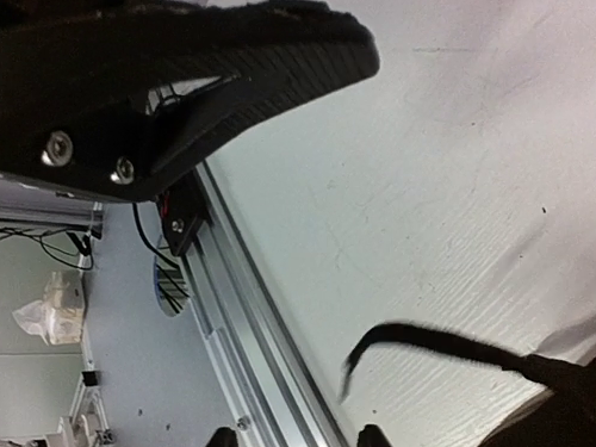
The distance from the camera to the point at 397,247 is 23.3 cm.
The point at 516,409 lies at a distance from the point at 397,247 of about 11.2 cm.
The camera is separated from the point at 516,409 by 16.7 cm.
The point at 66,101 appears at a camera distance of 5.6 cm.
